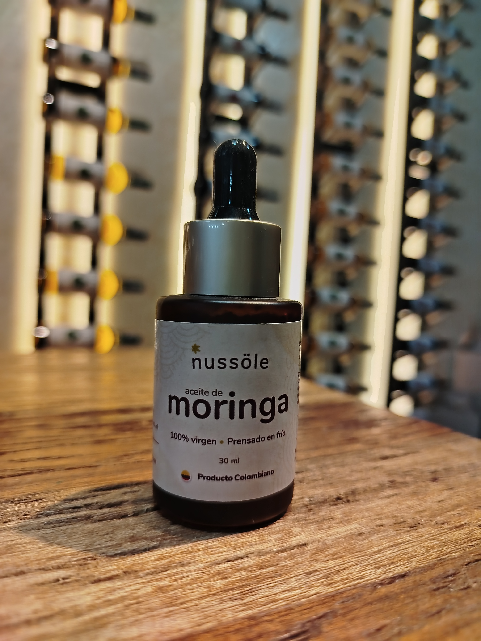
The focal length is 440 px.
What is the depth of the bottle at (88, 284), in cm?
132.9
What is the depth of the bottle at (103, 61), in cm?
130.3
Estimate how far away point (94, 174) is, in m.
1.282
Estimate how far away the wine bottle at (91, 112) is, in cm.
130.9
